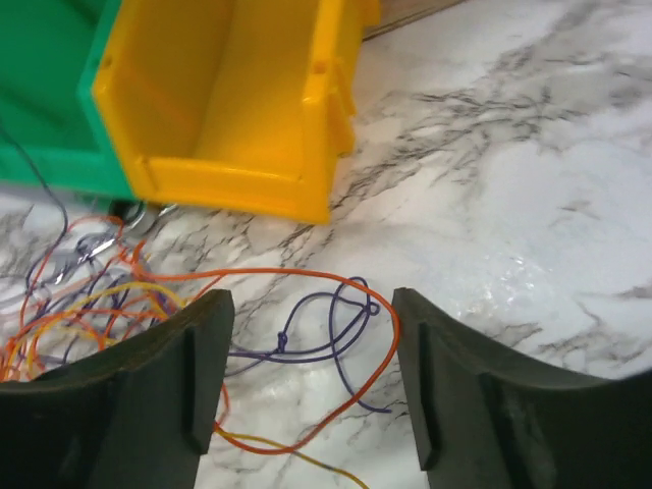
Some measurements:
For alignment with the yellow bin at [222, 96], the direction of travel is left.
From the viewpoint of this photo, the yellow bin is 11 inches away.
